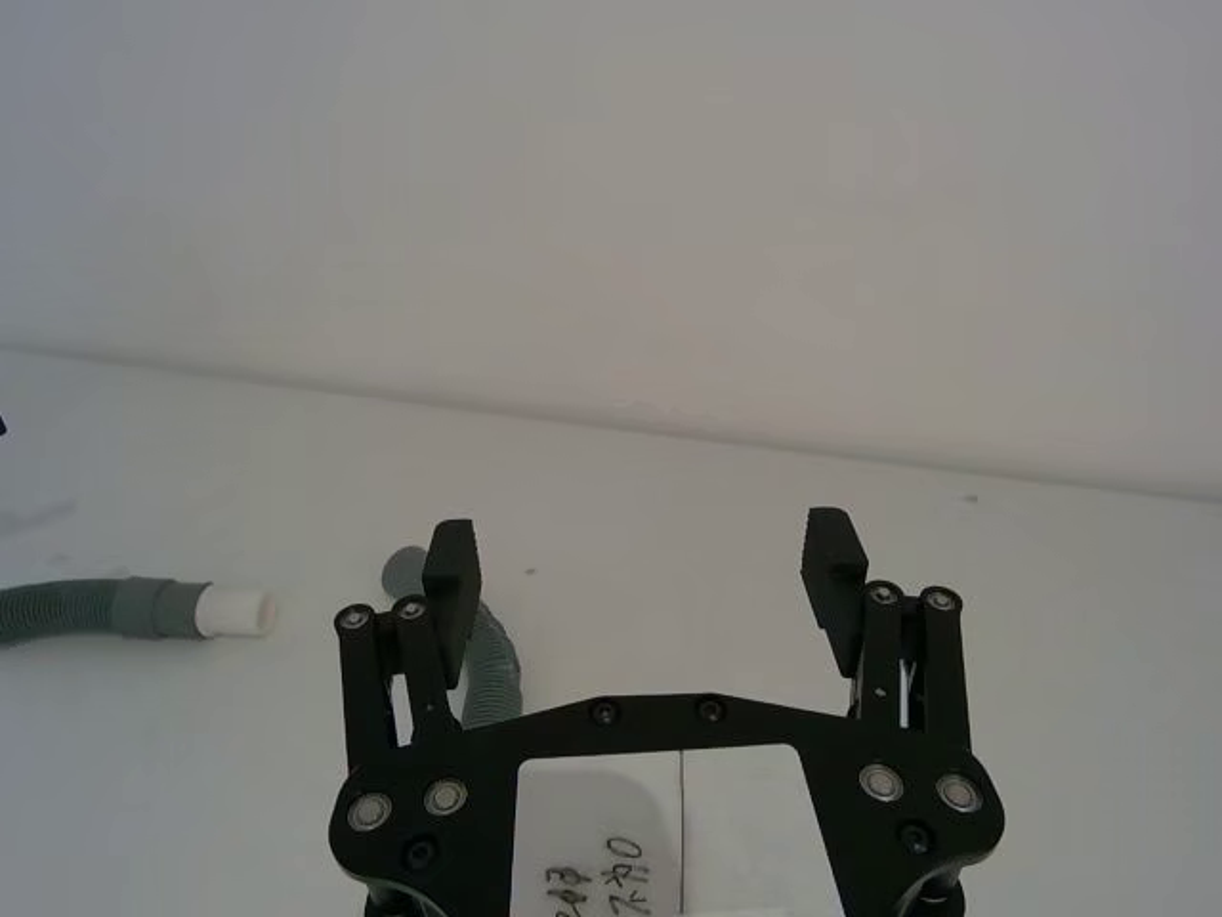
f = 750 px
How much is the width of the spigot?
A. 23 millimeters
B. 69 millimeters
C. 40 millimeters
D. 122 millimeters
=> A
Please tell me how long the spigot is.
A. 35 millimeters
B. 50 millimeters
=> A
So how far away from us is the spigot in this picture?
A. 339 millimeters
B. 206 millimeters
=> A
